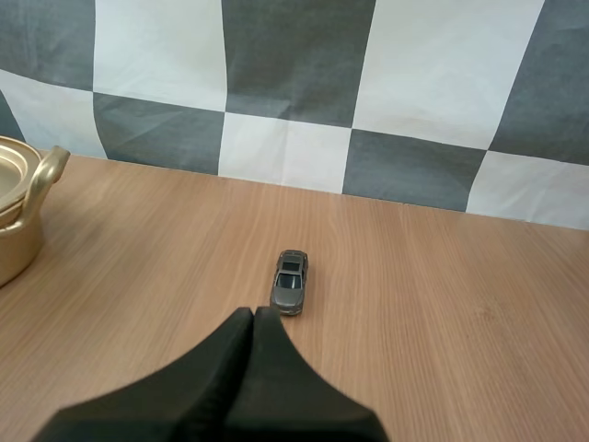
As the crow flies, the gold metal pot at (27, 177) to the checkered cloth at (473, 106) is 43 centimeters.
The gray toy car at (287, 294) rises 2 centimeters from the table.
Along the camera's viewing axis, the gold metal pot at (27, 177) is 27 centimeters out.
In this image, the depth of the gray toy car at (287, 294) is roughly 28 centimeters.
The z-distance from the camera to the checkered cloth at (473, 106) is 39 centimeters.
